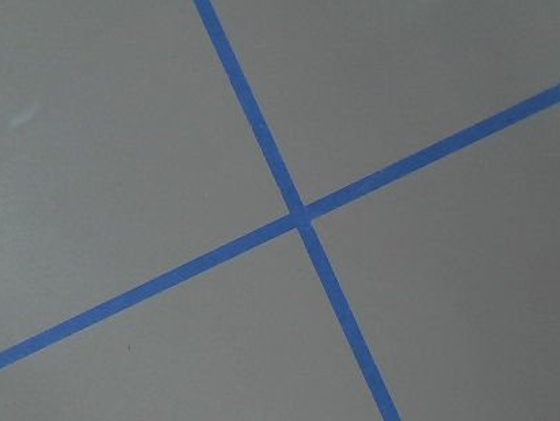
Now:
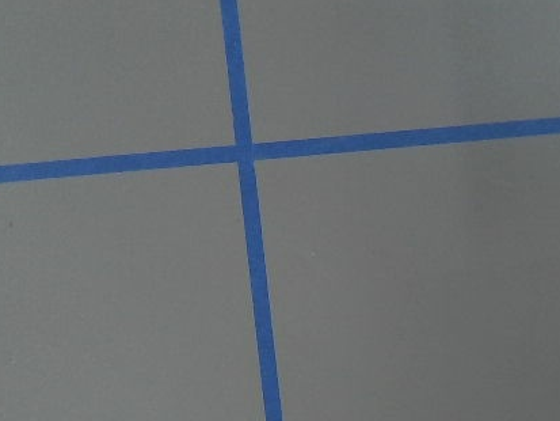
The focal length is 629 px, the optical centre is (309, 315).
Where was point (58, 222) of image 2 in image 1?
[165, 332]
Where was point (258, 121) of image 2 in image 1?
[303, 184]
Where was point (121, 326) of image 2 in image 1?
[245, 404]
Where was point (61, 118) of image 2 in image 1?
[139, 244]
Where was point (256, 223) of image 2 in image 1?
[331, 275]
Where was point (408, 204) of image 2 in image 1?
[465, 208]
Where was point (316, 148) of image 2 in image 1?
[362, 189]
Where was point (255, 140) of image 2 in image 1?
[305, 202]
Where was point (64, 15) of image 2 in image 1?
[114, 157]
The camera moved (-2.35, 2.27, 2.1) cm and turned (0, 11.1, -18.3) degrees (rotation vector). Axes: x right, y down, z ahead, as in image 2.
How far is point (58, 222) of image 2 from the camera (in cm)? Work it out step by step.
Match in image 1: (165, 332)
Lens distortion: small
Corrected for the turn = (165, 332) rotated by (0, -11.1, 18.3) degrees = (33, 264)
Shift in y = 264 - 222 = 42 px
Pixels from centre = 264 - 315 = -51 px
Depth = (focal length * move down - pixels from centre * move ahead) / shift = (629 * 2.27 - (-51) * 2.1) / 42 = (1427.83 - (-107.1)) / 42 = 1534.93 / 42 = 36.5 cm
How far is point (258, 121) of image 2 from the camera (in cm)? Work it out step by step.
Match in image 1: (303, 184)
Lens distortion: small
Corrected for the turn = (303, 184) rotated by (0, -11.1, 18.3) degrees = (224, 167)
Shift in y = 167 - 121 = 46 px
Pixels from centre = 167 - 315 = -148 px
Depth = (focal length * move down - pixels from centre * move ahead) / shift = (629 * 2.27 - (-148) * 2.1) / 46 = (1427.83 - (-310.8)) / 46 = 1738.63 / 46 = 37.8 cm
